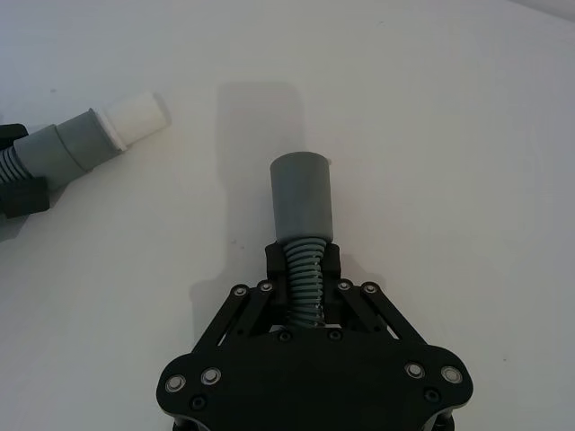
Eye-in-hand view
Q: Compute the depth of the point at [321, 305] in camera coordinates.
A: 15.4 centimetres
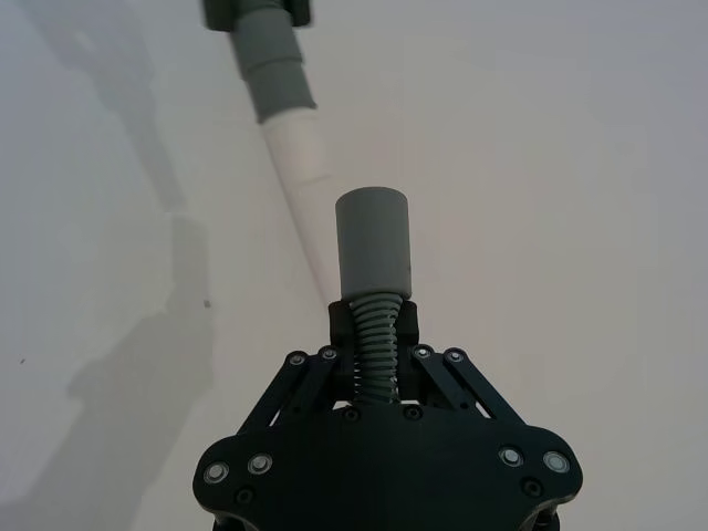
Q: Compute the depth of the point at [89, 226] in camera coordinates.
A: 21.9 centimetres
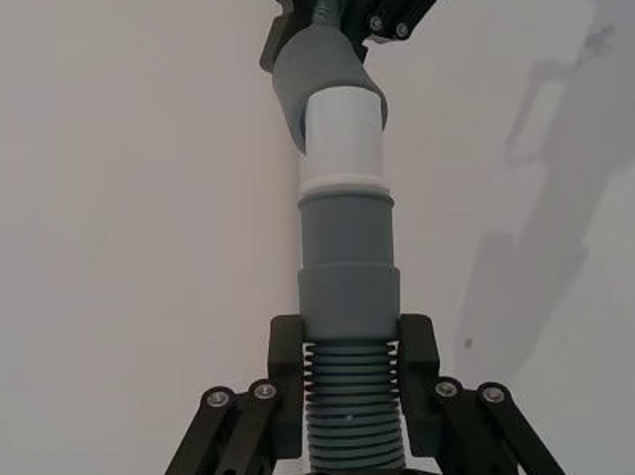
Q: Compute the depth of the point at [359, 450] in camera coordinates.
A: 15.3 centimetres
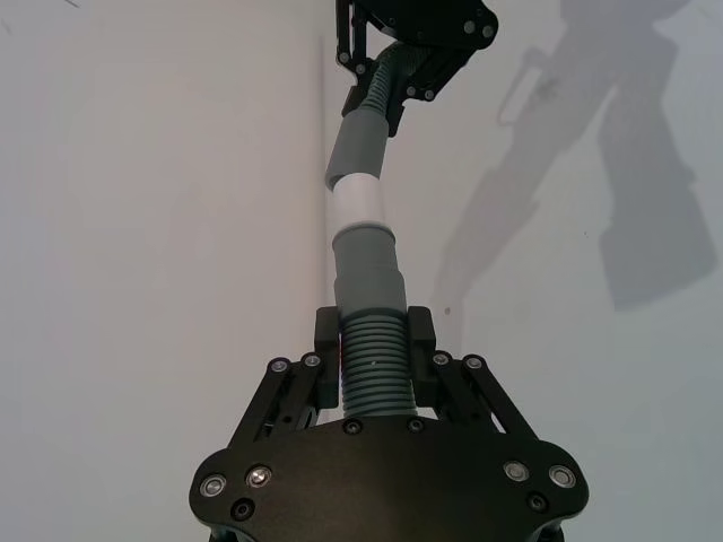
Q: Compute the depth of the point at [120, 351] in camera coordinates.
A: 36.8 centimetres
